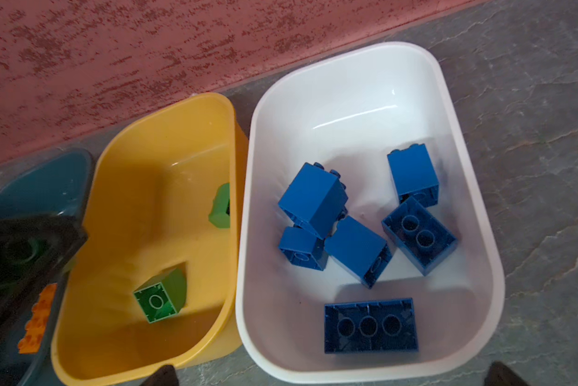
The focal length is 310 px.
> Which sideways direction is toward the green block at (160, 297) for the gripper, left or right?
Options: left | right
left
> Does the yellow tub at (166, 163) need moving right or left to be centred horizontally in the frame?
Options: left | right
right
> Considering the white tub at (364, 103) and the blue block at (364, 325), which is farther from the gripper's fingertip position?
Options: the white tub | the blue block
the white tub
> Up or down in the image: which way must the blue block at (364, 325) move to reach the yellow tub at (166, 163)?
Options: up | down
up
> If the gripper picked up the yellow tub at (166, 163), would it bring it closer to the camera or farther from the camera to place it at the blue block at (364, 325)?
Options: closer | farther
closer
